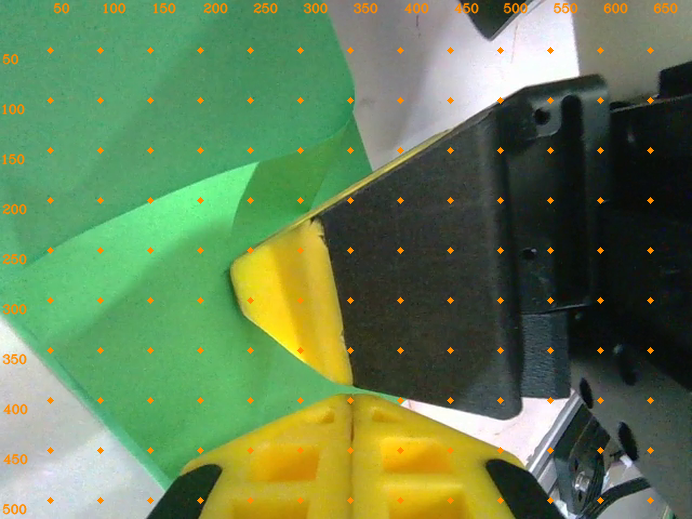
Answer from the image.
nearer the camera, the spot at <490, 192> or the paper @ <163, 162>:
The spot at <490, 192>.
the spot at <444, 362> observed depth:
8 centimeters.
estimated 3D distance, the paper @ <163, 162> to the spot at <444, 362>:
7 centimeters.
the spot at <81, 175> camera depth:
9 centimeters.
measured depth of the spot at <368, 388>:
9 centimeters.
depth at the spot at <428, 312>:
8 centimeters.
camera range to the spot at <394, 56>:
14 centimeters.
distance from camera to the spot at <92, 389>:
9 centimeters.
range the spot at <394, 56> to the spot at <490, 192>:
8 centimeters.
